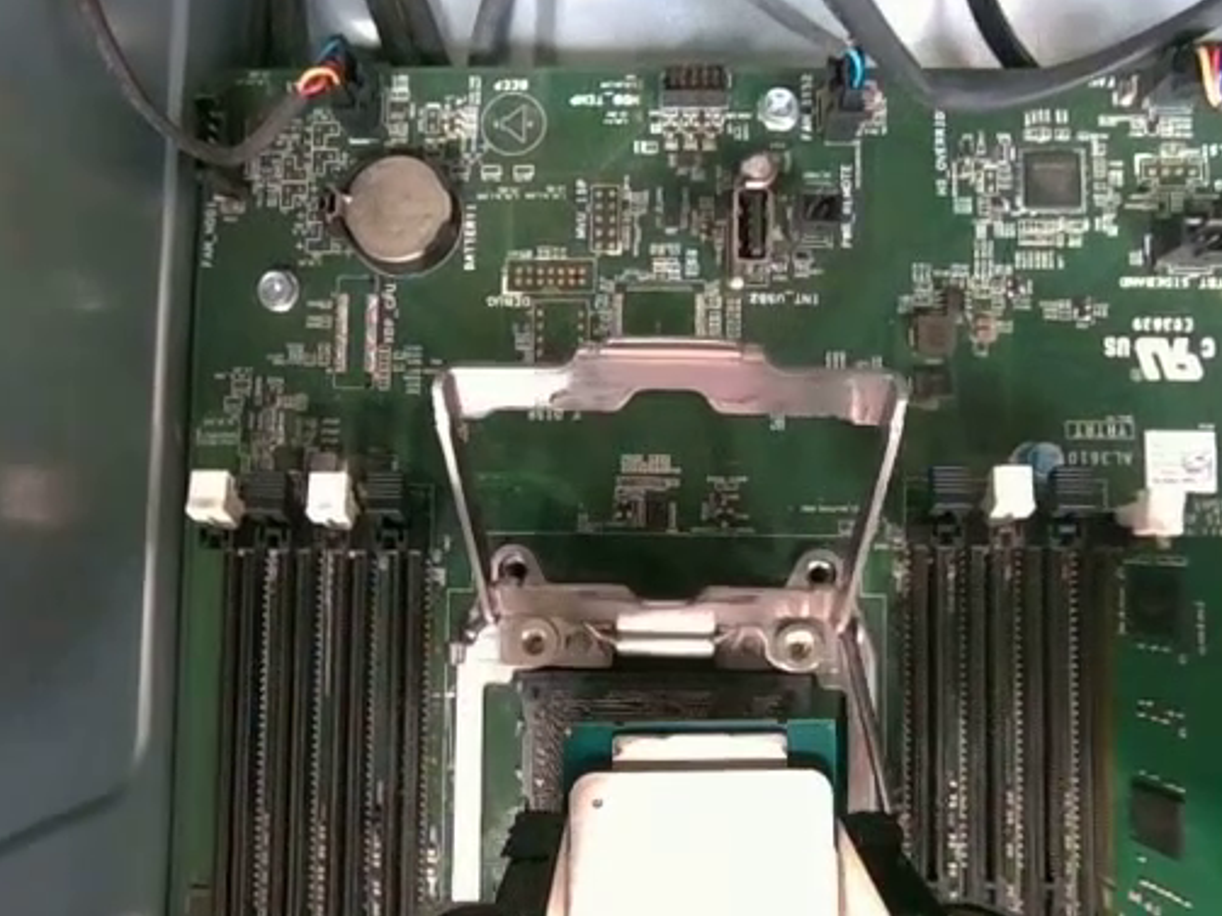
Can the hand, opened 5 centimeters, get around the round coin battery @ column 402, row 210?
yes
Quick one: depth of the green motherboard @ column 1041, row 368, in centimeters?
The green motherboard @ column 1041, row 368 sits about 17.8 centimeters away.
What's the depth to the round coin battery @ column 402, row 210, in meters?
The round coin battery @ column 402, row 210 sits about 0.178 meters away.
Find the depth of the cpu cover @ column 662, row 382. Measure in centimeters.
Its depth is about 17.9 centimeters.
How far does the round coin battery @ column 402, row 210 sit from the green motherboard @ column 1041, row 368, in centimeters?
roughly 12.2 centimeters
